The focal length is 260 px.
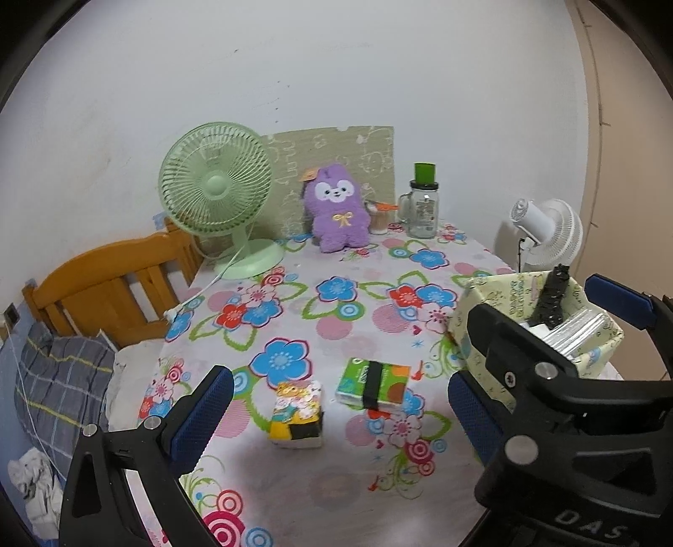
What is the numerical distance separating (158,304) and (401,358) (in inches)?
28.70

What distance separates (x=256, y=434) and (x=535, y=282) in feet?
1.32

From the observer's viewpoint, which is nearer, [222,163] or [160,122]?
[222,163]

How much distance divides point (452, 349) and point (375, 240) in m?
0.37

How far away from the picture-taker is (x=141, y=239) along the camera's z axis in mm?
549

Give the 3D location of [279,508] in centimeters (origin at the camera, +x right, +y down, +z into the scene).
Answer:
(-5.6, 20.0, 17.5)

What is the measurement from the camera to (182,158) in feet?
1.09

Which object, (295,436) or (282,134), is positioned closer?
(295,436)

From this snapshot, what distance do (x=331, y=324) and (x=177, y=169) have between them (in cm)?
37.2

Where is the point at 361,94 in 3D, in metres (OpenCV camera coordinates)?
(0.056, -0.507, 0.512)

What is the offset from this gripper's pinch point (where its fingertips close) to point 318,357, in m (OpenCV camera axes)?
(-0.028, 0.049, 0.203)

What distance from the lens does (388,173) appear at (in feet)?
2.13

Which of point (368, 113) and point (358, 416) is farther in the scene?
point (368, 113)

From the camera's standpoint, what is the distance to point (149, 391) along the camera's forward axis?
0.921 ft

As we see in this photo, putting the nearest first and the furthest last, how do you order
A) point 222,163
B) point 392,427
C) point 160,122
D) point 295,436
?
1. point 295,436
2. point 392,427
3. point 222,163
4. point 160,122

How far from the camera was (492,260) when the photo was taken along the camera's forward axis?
0.51 meters

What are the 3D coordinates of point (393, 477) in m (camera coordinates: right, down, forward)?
(0.051, 0.174, 0.197)

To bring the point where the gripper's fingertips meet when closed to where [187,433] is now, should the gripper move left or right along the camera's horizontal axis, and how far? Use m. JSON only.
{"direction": "left", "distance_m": 0.050}

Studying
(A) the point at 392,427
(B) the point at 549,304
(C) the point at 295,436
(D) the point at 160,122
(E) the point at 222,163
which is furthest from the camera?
(D) the point at 160,122

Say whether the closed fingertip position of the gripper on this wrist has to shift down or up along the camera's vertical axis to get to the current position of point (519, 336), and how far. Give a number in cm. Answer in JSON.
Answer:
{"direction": "up", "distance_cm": 2.1}

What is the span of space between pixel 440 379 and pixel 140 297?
2.779 feet

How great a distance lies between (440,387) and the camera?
0.28 meters

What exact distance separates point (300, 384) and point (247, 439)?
0.09m

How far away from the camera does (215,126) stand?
32.8 cm

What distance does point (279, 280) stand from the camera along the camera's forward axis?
19.87 inches

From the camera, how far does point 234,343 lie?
364 mm

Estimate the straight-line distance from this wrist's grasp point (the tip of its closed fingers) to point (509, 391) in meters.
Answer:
0.09
